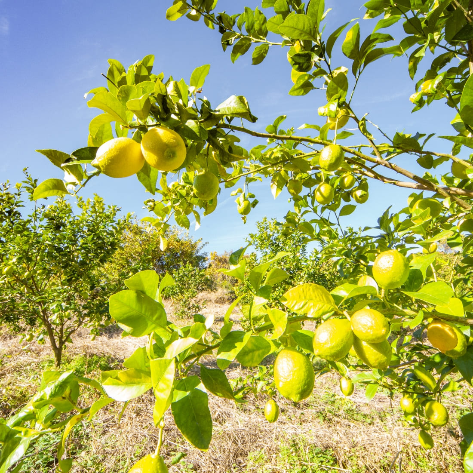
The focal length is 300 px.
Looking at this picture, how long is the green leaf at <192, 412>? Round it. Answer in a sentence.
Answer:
Physically, the green leaf at <192, 412> is about 10 cm in length.
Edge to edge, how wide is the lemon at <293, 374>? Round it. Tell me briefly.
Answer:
The lemon at <293, 374> has a width of 6 cm.
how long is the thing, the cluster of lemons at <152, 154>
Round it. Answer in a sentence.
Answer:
The actual length of the cluster of lemons at <152, 154> is close to 19 cm.
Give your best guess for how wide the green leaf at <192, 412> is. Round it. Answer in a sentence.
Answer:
From the image, the width of the green leaf at <192, 412> is estimated at 5 cm.
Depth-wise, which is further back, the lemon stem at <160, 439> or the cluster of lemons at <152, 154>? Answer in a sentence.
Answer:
Of the lemon stem at <160, 439> and the cluster of lemons at <152, 154>, the one sitting further away is the cluster of lemons.
